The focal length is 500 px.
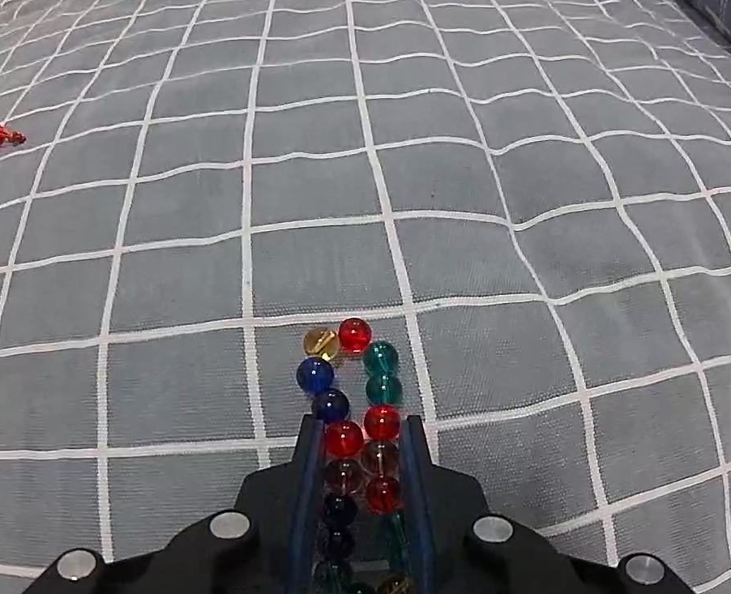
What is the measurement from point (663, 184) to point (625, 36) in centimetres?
16.5

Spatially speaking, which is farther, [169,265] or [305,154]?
[305,154]

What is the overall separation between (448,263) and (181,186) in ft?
0.353

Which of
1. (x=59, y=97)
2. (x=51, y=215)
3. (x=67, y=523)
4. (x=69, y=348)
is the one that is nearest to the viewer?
(x=67, y=523)

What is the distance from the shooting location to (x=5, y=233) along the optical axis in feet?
0.561

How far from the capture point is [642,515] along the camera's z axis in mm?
125

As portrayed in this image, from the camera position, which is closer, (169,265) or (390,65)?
(169,265)

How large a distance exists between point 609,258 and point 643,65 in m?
0.172

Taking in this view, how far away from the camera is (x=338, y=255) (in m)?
0.167

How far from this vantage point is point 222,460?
133 millimetres

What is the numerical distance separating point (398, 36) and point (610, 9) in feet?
0.634

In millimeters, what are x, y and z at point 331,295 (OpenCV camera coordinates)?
(-11, -1, 160)

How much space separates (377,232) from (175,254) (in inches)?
2.83

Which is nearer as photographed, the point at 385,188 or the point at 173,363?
the point at 173,363

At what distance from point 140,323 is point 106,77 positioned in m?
0.172

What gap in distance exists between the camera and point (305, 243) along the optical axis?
17.0cm

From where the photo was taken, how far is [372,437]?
12.5cm

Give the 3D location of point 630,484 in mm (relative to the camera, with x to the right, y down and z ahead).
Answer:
(82, 57, 130)

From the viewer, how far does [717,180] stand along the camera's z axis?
0.186 m

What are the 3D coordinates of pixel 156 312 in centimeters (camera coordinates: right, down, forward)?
(-6.9, 0.5, 15.5)

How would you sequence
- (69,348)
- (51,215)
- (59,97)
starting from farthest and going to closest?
(59,97)
(51,215)
(69,348)

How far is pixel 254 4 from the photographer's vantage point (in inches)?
11.07

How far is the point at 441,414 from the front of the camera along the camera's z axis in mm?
141
